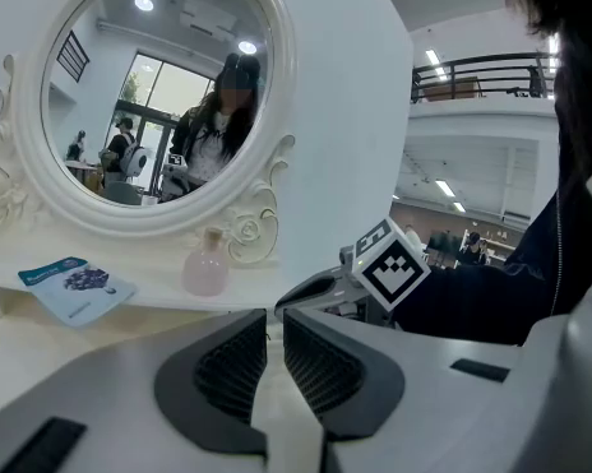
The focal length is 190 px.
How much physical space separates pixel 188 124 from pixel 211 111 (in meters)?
0.053

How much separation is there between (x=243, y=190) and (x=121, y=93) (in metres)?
0.307

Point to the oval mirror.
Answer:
(161, 79)

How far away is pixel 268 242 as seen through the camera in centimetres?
44.4

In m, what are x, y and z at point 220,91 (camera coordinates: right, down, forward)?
(-0.151, -0.294, 0.306)

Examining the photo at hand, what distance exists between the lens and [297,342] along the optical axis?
95 mm

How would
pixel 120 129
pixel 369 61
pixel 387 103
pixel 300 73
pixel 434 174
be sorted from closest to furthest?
pixel 120 129
pixel 300 73
pixel 369 61
pixel 387 103
pixel 434 174

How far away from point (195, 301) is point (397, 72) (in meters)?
1.054

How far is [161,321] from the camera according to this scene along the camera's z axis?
29.4cm

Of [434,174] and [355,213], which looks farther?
[434,174]

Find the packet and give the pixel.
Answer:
[75,283]

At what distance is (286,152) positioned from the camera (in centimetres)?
39.7

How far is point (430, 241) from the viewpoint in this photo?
473.1 centimetres

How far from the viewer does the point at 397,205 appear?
5034mm

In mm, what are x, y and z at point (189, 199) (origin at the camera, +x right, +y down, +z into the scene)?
(-193, -65, 314)

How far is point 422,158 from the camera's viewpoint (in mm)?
3339

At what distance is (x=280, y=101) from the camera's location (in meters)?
0.350

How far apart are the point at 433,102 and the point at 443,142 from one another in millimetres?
568

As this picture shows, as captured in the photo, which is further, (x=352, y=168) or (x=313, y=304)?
(x=352, y=168)
